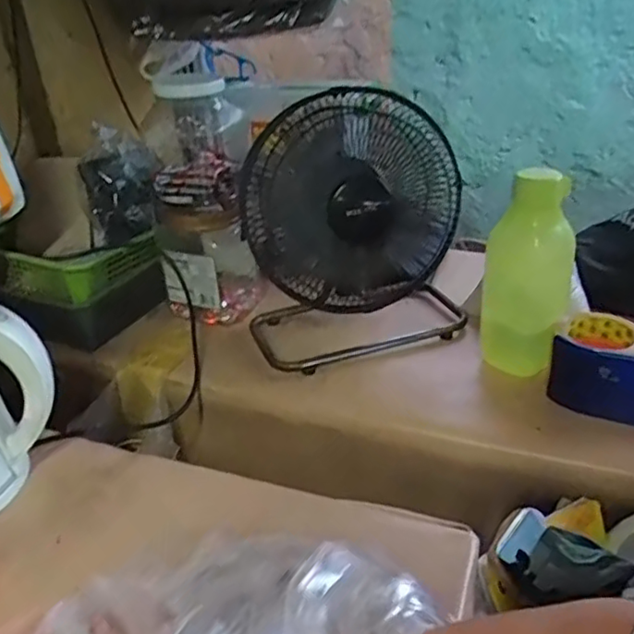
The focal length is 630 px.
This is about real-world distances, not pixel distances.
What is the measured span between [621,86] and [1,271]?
6.661ft

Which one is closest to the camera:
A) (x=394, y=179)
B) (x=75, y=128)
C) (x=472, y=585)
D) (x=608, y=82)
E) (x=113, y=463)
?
(x=472, y=585)

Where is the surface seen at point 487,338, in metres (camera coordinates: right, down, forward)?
(0.213, 0.027, 0.786)

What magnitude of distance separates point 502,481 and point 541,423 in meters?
0.079

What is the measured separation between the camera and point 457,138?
251.9cm

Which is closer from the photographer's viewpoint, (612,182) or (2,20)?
(2,20)

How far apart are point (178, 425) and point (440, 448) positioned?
0.388m

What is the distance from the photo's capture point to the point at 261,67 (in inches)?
101.81

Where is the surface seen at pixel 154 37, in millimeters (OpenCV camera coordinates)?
(-277, -478, 1078)

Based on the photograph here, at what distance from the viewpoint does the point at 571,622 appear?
1.090ft

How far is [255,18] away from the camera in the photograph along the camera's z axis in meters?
1.063

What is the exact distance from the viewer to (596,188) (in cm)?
237.2

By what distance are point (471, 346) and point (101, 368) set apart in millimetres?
525

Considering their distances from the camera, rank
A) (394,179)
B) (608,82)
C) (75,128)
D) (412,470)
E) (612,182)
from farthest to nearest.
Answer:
(612,182)
(608,82)
(75,128)
(394,179)
(412,470)

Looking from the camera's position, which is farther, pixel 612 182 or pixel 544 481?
pixel 612 182

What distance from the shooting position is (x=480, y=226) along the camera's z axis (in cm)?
268.4

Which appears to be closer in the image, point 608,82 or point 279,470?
point 279,470

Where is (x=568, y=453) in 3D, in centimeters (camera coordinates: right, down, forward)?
(27.0, 14.6, 67.6)

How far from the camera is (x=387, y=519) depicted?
0.580 metres

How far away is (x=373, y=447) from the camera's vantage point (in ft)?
2.432

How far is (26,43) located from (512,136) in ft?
6.041

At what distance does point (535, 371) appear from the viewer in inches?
30.61

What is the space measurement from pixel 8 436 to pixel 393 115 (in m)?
0.544
